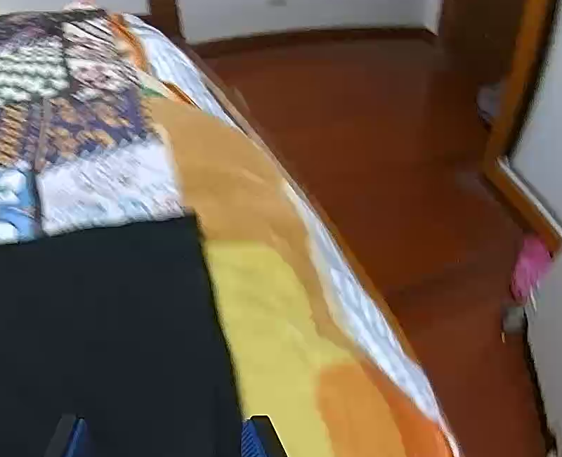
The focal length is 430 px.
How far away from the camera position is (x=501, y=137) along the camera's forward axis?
110.5cm

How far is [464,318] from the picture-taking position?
90.7 cm

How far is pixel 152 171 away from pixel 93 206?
0.162 ft

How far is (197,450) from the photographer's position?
0.538 ft

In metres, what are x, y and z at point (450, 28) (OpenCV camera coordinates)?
(0.863, -0.977, 1.828)

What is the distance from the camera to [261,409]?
19.5 cm

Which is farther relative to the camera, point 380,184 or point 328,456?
point 380,184

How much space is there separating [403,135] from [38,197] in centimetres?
126.7

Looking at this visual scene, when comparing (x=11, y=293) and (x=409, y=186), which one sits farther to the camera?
(x=409, y=186)

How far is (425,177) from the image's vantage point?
1228 mm

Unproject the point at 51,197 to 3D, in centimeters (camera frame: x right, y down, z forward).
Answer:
(-16.1, -2.8, 28.2)

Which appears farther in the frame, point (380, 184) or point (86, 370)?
point (380, 184)

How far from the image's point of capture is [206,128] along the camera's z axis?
36.4 cm

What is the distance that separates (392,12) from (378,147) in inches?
41.76

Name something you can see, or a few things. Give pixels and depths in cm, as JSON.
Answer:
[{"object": "wooden floor", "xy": [385, 138], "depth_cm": 134.6}]

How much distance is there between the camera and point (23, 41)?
19.75 inches

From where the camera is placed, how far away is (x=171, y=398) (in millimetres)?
176

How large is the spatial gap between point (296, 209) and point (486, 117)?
4.629ft
